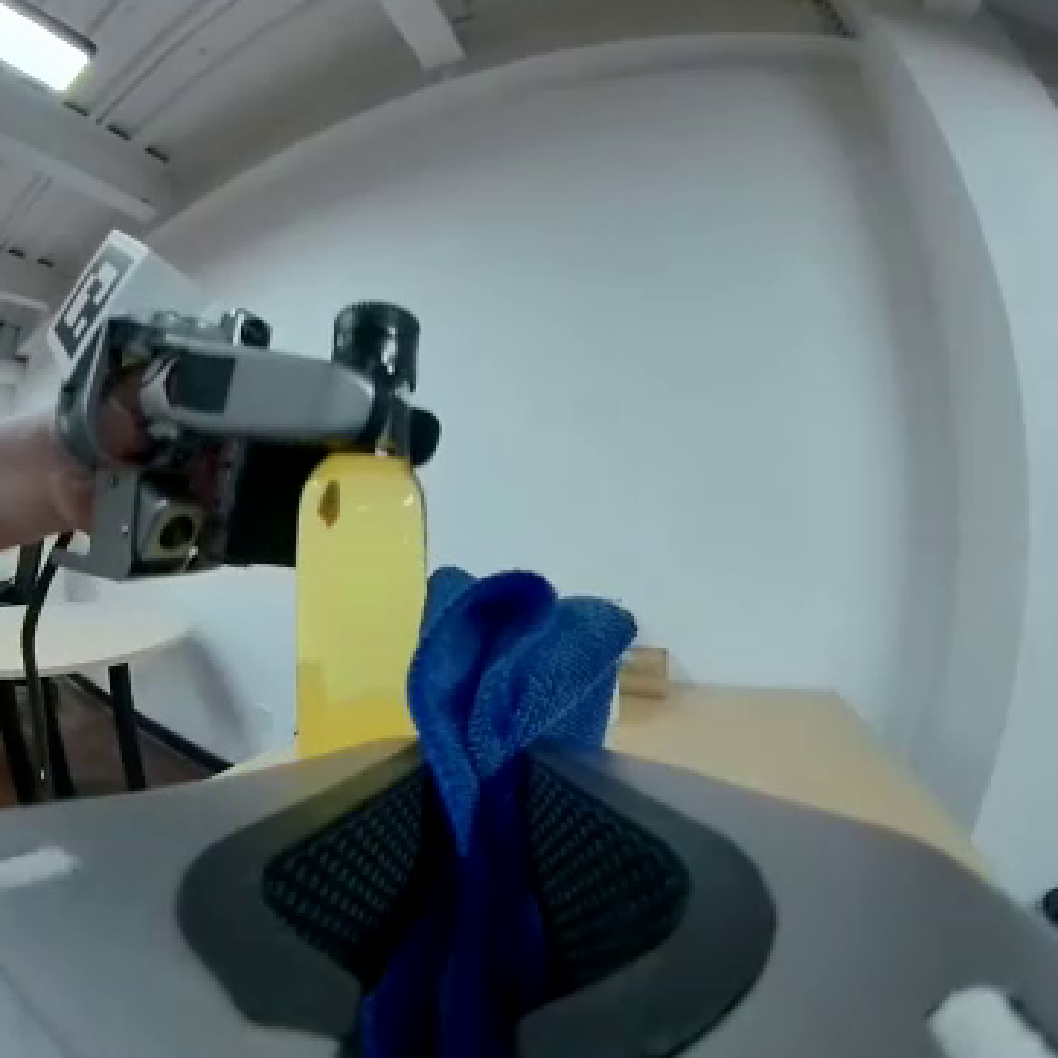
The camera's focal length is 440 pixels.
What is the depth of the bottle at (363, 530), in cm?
13.4
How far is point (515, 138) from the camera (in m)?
1.079
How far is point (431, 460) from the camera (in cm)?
117.3
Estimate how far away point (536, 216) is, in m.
1.063
